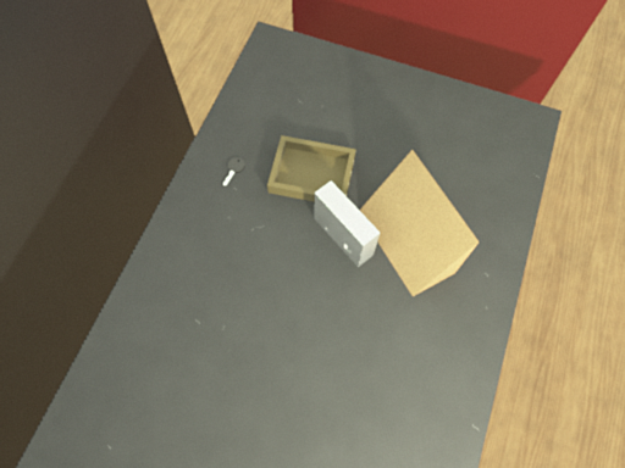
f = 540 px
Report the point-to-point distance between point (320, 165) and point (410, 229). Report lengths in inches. approx. 7 inches
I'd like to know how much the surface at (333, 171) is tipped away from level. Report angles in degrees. approx. 0 deg
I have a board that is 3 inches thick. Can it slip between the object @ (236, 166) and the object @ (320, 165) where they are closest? no
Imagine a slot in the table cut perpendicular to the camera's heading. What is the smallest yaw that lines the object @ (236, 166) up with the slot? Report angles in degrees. approx. 73 deg
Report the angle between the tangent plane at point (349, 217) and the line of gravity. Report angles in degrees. approx. 89 deg
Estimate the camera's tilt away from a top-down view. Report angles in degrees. approx. 23 deg
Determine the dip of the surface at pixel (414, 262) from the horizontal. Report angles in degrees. approx. 59 deg
